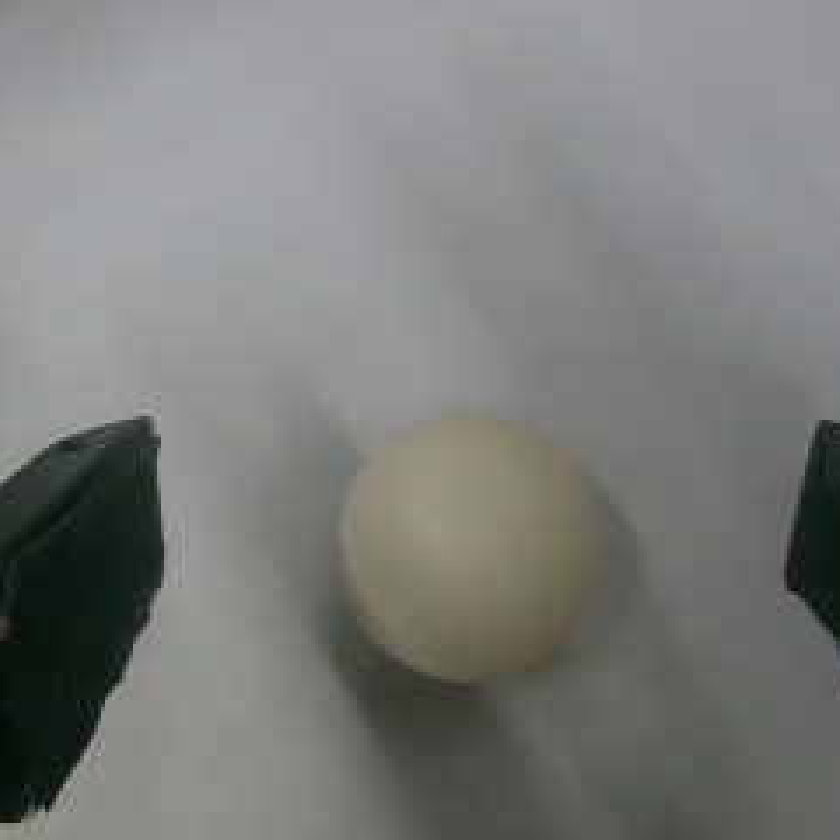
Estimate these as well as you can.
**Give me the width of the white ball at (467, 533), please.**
4 centimetres.

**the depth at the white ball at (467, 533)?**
10 centimetres.

